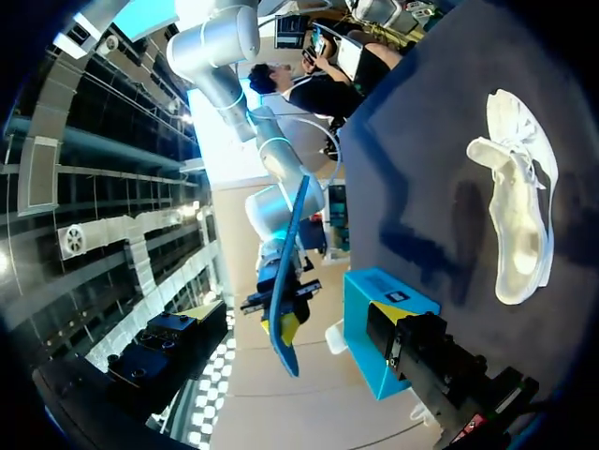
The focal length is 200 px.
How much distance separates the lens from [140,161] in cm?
402.9

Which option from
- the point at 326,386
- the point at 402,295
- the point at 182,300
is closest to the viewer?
the point at 402,295

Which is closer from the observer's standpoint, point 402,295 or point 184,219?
point 402,295

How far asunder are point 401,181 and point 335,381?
6.566ft

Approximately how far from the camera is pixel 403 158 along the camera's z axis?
468mm

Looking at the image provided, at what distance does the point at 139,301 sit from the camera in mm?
3539

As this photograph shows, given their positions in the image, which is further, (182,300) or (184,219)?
(184,219)

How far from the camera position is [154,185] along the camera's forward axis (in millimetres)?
4973

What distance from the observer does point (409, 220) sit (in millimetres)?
489

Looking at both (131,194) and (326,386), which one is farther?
(131,194)

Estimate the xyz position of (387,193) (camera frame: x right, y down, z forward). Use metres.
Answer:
(0.292, -0.118, 0.594)

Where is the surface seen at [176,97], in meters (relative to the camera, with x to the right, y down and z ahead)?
(-4.345, -4.721, 4.930)

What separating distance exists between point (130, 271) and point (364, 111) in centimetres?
580.7

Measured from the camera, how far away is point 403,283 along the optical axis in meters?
0.523

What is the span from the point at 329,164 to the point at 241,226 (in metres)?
1.288

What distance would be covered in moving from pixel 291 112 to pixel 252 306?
6.372 ft

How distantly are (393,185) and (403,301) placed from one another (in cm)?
34.1

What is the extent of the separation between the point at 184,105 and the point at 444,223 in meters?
8.030

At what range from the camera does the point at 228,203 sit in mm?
2258

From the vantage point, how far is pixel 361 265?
87.0 cm

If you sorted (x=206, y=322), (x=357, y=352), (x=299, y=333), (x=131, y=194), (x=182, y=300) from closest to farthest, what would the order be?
(x=206, y=322)
(x=357, y=352)
(x=299, y=333)
(x=131, y=194)
(x=182, y=300)

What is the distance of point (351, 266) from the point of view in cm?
100.5

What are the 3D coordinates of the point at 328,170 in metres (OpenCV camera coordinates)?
(0.356, -0.673, 2.156)
